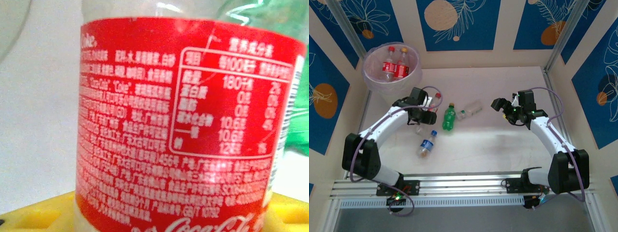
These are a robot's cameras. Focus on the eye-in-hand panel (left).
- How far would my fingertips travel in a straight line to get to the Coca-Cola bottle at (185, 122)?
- It measures 5.6 cm.
